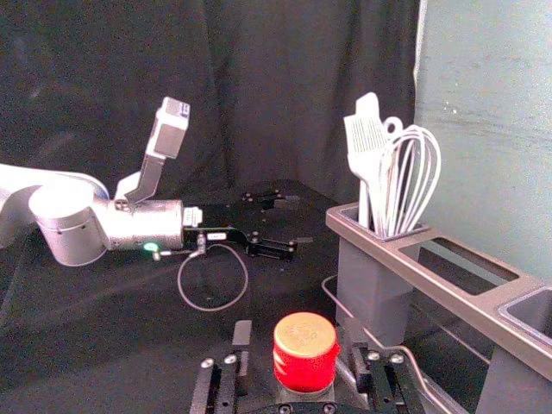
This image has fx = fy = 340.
Q1. What's the length of the vector from point [237, 96] to point [368, 298], in mm? Reply in plain English.
A1. 614 millimeters or so.

Q2. What's the length of the vector from point [159, 161] to point [415, 304], in mm? Reply in plain English.
A2. 358 millimeters or so.

Q3. What's the length of the vector from point [514, 246] to point [335, 184], in mm? Reply in plain English.
A3. 440 millimeters or so.

Q4. What depth would a depth sensor at the camera report for point [335, 184], in mm? Reply in plain English.
A4. Depth: 953 millimeters.

Q5. What's the depth of point [237, 96] in this frame, in mm? Reply in plain English.
A5. Around 777 millimeters.

